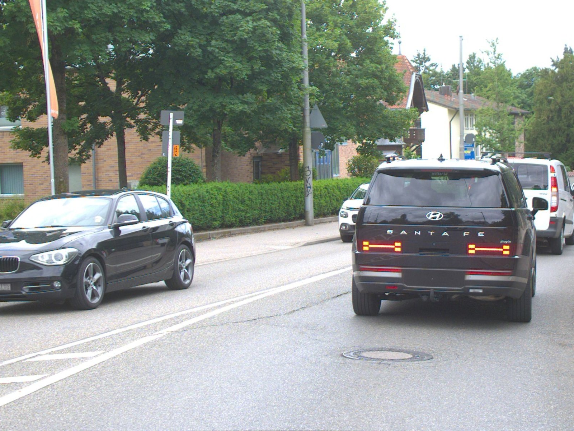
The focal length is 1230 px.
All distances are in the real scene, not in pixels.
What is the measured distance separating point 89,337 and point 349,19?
3823 centimetres

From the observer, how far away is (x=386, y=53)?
50047mm

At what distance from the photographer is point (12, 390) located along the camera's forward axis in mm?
8902

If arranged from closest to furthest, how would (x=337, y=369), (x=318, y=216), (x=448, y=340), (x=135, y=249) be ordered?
(x=337, y=369)
(x=448, y=340)
(x=135, y=249)
(x=318, y=216)

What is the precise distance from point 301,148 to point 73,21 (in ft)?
69.0

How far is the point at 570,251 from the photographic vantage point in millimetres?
24206

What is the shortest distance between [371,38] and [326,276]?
3257 centimetres

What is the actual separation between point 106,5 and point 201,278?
55.4 feet

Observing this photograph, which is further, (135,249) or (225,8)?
(225,8)

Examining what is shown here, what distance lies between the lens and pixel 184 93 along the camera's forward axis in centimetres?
3606

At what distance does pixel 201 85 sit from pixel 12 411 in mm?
28428

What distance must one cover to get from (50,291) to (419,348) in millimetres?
5198

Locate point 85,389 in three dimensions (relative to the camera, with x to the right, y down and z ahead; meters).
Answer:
(-1.49, 1.28, 9.06)

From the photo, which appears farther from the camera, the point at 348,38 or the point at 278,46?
the point at 348,38

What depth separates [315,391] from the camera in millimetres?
9119

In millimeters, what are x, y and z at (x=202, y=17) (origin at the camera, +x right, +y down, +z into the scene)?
(-2646, -6135, 38287)

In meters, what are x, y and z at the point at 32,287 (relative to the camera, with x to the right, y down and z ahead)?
(-3.00, 0.84, 14.46)

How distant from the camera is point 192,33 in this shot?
34.9m

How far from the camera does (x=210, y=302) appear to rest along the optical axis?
15.0 metres

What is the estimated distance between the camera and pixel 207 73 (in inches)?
1413

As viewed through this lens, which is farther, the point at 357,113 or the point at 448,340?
the point at 357,113

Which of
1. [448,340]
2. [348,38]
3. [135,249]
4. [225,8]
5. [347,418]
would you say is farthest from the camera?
[348,38]

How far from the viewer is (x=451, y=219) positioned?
39.4 feet
